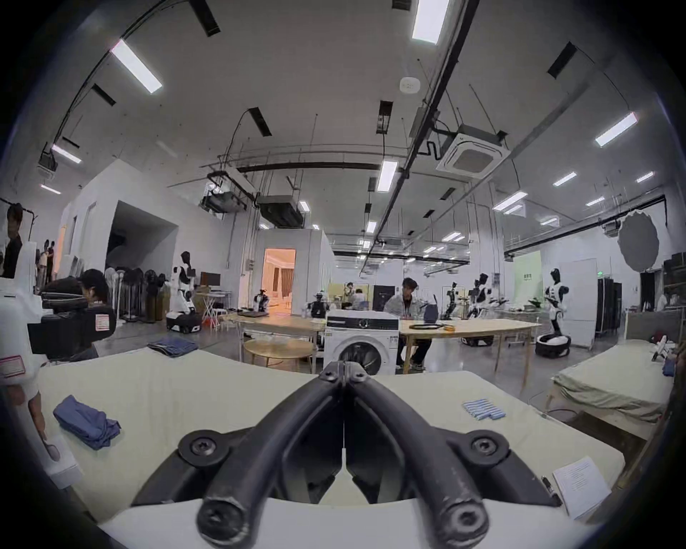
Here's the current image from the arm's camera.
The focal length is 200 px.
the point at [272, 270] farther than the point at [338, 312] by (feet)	17
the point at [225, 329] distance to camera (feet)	13
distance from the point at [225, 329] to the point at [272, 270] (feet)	10
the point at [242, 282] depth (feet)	20
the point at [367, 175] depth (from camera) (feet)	22
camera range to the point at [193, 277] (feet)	11
